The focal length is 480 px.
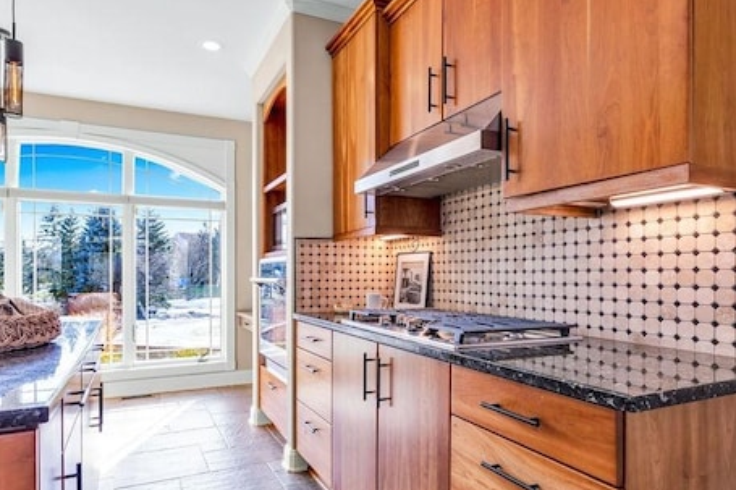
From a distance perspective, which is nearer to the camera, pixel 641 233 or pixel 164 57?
pixel 641 233

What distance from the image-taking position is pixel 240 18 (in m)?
3.06

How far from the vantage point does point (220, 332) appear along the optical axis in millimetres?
4805

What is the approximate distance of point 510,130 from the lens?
5.08 feet

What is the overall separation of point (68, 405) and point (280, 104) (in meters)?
2.63

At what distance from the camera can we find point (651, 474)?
0.92m

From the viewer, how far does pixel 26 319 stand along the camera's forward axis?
1.41m

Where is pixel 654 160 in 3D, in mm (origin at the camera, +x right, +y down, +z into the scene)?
(658, -190, 1135)

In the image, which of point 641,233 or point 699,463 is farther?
point 641,233

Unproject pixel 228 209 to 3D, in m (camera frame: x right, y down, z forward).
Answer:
(-1.40, -0.35, 4.85)

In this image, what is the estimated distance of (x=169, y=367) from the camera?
4.49 meters

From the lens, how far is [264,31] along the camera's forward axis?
3.21 meters

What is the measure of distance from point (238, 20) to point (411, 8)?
4.27 ft

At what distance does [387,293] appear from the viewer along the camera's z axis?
2973mm

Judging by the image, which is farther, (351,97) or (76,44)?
(76,44)

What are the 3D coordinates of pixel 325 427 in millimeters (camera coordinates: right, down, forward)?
(-207, 895, 2290)

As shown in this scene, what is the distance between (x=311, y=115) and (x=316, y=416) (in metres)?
1.70

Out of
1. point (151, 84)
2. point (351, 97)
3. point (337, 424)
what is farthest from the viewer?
point (151, 84)

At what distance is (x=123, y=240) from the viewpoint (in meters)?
4.47

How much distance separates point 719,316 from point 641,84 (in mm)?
669

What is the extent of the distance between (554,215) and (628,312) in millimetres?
430

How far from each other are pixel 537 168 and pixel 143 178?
413cm

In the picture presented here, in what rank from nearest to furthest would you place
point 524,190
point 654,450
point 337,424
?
point 654,450, point 524,190, point 337,424
